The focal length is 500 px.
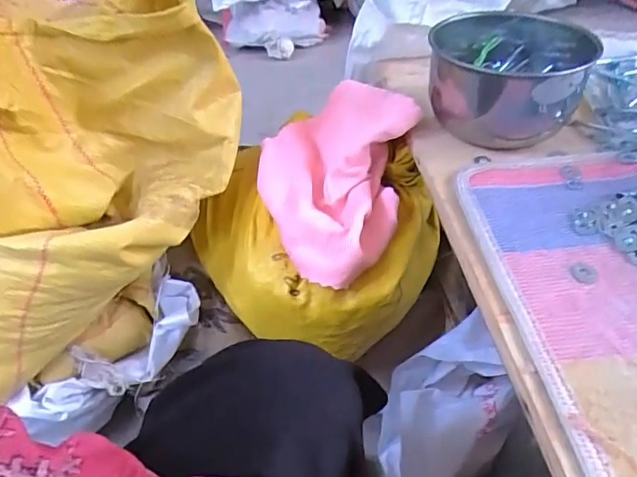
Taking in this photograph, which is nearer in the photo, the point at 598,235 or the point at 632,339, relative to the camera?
the point at 632,339

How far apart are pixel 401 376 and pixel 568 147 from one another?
0.340 meters

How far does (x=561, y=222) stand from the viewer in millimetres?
435

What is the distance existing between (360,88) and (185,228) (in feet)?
0.920

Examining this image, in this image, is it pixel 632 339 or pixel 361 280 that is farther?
pixel 361 280

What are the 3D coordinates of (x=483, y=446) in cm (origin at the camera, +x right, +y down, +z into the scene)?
(19.5, 24.5, 57.3)

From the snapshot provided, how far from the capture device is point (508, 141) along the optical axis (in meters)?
0.518

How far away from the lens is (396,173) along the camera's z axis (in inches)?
24.17

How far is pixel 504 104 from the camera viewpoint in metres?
0.543

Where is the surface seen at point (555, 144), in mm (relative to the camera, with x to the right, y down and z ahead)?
(265, -105, 547)

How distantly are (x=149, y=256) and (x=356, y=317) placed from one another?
8.48 inches

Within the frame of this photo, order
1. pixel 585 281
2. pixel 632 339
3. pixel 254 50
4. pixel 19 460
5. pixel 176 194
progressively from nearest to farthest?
pixel 19 460
pixel 632 339
pixel 585 281
pixel 176 194
pixel 254 50

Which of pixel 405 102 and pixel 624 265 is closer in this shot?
pixel 624 265

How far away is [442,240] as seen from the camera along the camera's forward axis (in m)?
0.586

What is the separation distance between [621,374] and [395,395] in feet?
1.193

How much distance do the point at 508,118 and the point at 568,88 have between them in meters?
0.075

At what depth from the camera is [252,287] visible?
0.528 m

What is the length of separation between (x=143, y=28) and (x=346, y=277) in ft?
1.005

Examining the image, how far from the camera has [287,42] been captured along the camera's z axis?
1869 millimetres

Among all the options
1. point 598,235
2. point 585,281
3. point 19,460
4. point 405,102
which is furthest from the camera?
point 405,102

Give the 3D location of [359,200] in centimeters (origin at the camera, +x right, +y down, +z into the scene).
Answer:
(4.5, -4.1, 53.5)

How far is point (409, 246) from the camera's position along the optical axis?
548 mm

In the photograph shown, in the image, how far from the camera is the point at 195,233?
570 millimetres
